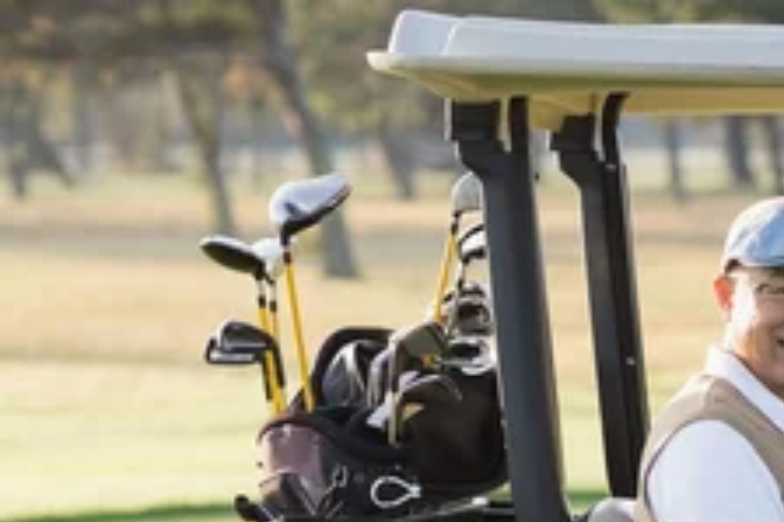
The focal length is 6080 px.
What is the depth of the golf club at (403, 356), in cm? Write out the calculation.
Edges: (438, 321), (372, 421)
Actual size ≈ 15.8 cm
Size in pixels = √((438 − 372)² + (421 − 321)²) = 120 px
Distance = focal length × actual size / size in pixels = 6080 × 15.8 / 120 = 800.5 cm
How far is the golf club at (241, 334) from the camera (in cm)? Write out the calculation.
Edges: (267, 246), (274, 413)
Actual size ≈ 22.8 cm
Size in pixels = √((274 − 267)² + (413 − 246)²) = 167 px
Distance = focal length × actual size / size in pixels = 6080 × 22.8 / 167 = 830.1 cm
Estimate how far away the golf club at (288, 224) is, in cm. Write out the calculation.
Edges: (340, 173), (302, 401)
Actual size ≈ 31.6 cm
Size in pixels = √((340 − 302)² + (401 − 173)²) = 231 px
Distance = focal length × actual size / size in pixels = 6080 × 31.6 / 231 = 831.7 cm
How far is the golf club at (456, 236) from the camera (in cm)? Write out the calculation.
Edges: (469, 172), (442, 319)
Actual size ≈ 19.6 cm
Size in pixels = √((469 − 442)² + (319 − 172)²) = 149 px
Distance = focal length × actual size / size in pixels = 6080 × 19.6 / 149 = 799.8 cm
